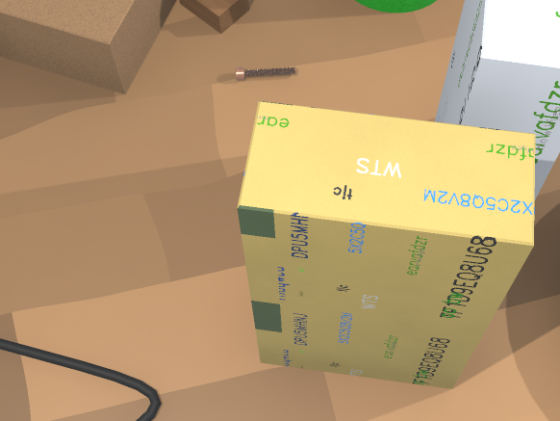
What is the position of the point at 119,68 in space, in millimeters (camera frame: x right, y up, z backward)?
(-91, 80, -488)

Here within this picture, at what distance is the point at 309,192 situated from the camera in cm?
28.0

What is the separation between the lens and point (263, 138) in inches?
11.42

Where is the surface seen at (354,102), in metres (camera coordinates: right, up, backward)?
(0.044, 0.063, -0.502)

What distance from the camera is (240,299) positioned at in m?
0.448

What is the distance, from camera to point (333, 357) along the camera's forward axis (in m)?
0.407

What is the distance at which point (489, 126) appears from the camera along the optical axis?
32.5cm

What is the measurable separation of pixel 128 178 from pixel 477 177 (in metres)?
0.251

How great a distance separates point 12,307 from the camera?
449 mm

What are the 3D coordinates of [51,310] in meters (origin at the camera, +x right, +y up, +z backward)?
(-0.118, -0.051, -0.448)

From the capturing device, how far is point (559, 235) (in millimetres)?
460

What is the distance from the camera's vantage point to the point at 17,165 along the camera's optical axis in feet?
1.600

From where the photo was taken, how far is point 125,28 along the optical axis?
0.478 metres
